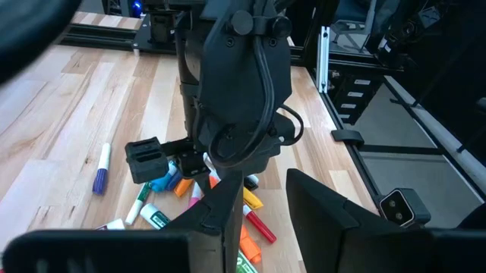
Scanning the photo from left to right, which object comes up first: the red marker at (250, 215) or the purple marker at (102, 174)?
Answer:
The purple marker
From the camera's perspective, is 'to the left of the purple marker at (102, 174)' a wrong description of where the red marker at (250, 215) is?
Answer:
Yes
